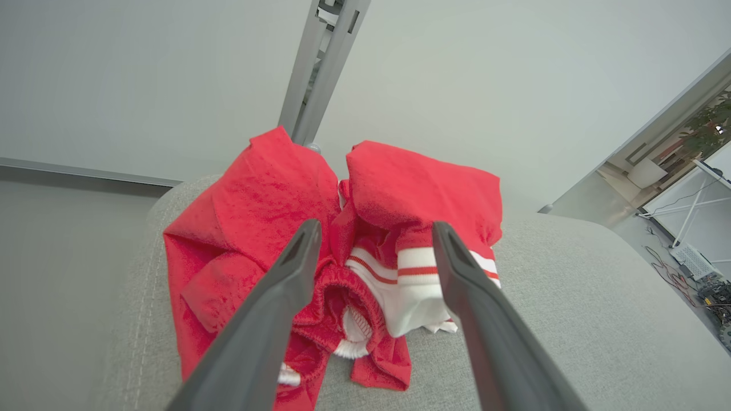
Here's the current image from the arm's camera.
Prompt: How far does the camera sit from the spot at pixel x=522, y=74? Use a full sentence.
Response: Looking through the camera, the spot at pixel x=522, y=74 is about 60.6 centimetres away.

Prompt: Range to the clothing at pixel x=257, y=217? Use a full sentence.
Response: Seen from the camera, the clothing at pixel x=257, y=217 lies at a depth of 17.3 centimetres.

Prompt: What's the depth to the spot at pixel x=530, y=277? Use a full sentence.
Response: The depth of the spot at pixel x=530, y=277 is 37.3 centimetres.

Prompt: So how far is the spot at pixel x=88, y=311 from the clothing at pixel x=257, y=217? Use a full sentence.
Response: The 3D distance between the spot at pixel x=88, y=311 and the clothing at pixel x=257, y=217 comes to 47.8 centimetres.

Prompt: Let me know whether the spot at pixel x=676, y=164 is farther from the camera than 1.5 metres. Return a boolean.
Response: True

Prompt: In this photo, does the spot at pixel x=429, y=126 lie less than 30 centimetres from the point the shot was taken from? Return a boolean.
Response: False

